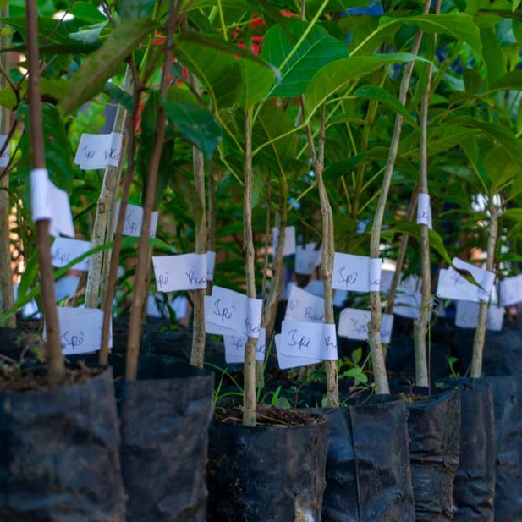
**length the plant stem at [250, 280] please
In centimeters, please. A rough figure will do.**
30 centimeters

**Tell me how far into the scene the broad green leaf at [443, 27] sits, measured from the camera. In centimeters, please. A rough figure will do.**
124 centimeters

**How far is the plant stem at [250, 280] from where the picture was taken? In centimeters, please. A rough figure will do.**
120 centimeters

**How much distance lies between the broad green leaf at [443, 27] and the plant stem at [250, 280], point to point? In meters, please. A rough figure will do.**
0.32 meters

